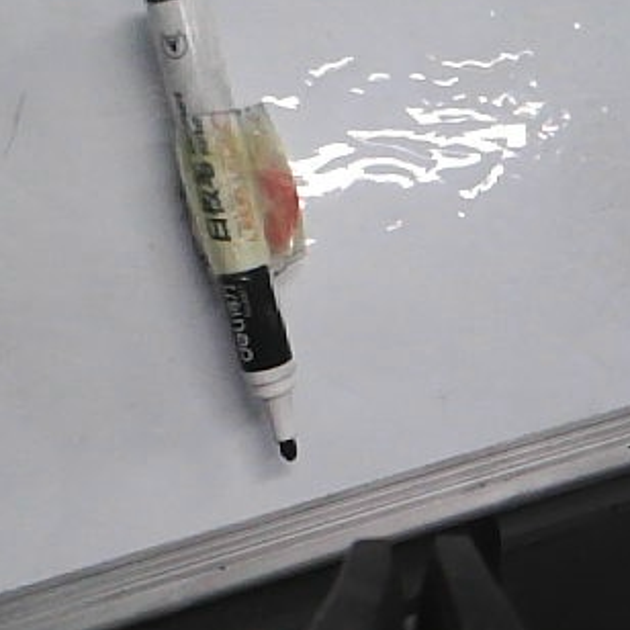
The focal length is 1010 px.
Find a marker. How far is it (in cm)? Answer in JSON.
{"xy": [215, 176], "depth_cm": 25.2}
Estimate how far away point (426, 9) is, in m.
0.285
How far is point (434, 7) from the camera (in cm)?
28.5
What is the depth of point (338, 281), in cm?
29.2
